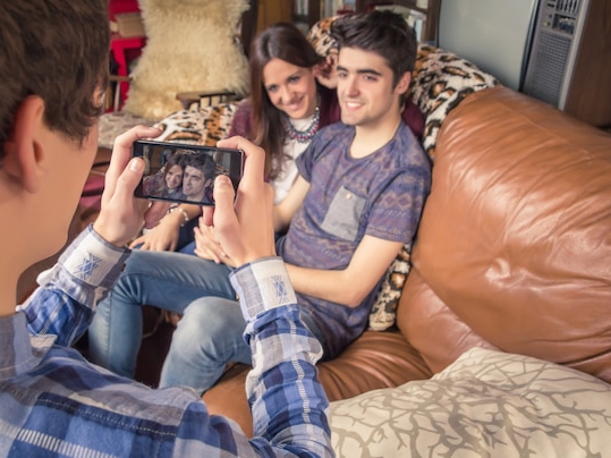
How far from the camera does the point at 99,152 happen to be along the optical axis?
2870mm

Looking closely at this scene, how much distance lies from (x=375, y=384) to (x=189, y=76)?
7.24ft

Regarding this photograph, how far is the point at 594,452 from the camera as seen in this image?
0.86 m

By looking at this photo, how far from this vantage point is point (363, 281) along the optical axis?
1.53m

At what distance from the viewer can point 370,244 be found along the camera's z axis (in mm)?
1525

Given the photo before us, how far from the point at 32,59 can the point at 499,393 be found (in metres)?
0.87

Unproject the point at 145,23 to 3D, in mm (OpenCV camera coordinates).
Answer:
(-878, -1130, 3226)

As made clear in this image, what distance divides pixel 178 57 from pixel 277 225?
161 centimetres

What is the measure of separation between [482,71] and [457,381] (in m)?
1.07

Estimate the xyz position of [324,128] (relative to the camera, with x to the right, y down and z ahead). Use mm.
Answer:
(61, -319, 1863)

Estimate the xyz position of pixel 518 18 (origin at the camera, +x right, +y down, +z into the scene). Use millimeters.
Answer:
(656, -647, 1794)

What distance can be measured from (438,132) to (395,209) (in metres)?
0.28

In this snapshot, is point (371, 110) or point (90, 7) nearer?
point (90, 7)

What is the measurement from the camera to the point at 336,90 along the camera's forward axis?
6.62ft

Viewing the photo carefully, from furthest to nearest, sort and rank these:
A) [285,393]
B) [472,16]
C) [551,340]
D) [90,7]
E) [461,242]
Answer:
1. [472,16]
2. [461,242]
3. [551,340]
4. [285,393]
5. [90,7]

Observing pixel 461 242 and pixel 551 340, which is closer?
pixel 551 340

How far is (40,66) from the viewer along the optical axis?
46 centimetres

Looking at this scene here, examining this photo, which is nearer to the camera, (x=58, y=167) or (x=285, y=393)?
(x=58, y=167)

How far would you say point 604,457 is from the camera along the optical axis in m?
0.85

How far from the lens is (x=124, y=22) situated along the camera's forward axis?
3432mm

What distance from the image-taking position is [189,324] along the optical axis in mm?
1471

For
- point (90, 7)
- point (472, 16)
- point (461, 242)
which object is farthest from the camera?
point (472, 16)

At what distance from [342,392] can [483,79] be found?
3.22ft
